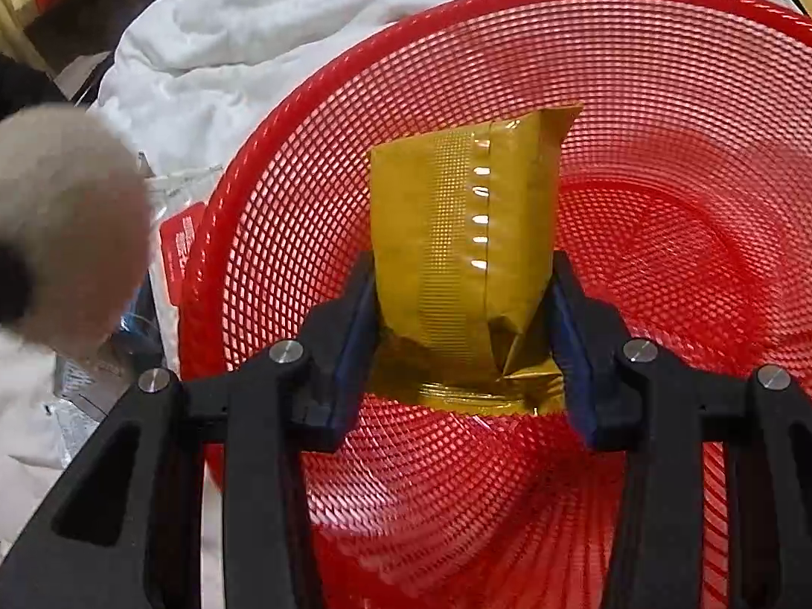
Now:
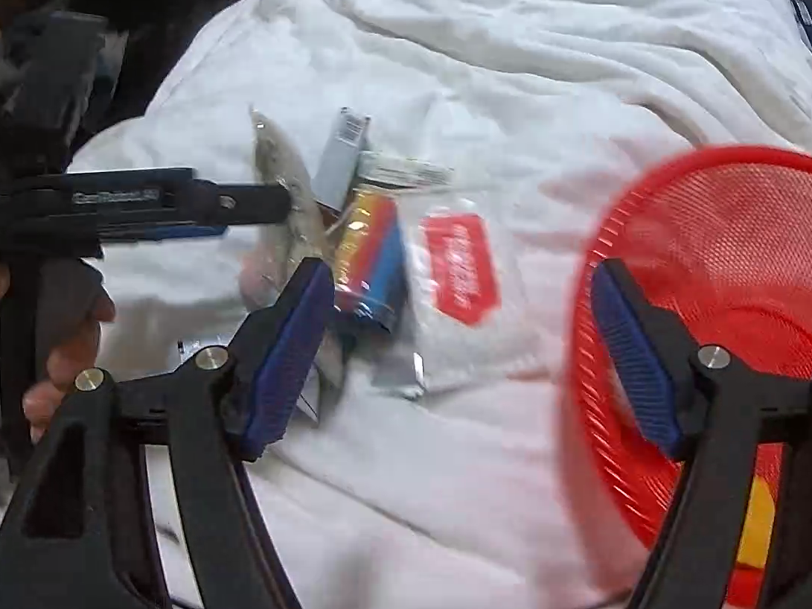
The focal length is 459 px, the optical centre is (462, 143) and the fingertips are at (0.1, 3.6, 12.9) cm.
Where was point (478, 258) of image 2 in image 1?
[194, 241]
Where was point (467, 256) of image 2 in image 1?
[190, 243]
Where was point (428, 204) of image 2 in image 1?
[169, 209]
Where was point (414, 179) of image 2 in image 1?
[171, 191]
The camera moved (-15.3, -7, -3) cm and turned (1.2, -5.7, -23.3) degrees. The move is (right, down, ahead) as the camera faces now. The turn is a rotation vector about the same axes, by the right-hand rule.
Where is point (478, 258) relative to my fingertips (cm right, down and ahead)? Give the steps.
Same point in image 1: (194, 241)
Lens distortion: too large to triangulate
Depth by eye ≈ 28.5 cm
Right of the camera ≈ 1.0 cm
Down from the camera ≈ 7.3 cm
From the fingertips = (right, down, depth) - fingertips = (1.0, 7.3, 28.5) - (0.1, 3.6, 12.9) = (0.9, 3.7, 15.6) cm
Between the fingers? no
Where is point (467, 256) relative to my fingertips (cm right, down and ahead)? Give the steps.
Same point in image 1: (190, 243)
Lens distortion: too large to triangulate
Depth by eye ≈ 28.4 cm
Right of the camera ≈ 0.3 cm
Down from the camera ≈ 7.2 cm
From the fingertips = (right, down, depth) - fingertips = (0.3, 7.2, 28.4) - (0.1, 3.6, 12.9) = (0.2, 3.6, 15.5) cm
Between the fingers? no
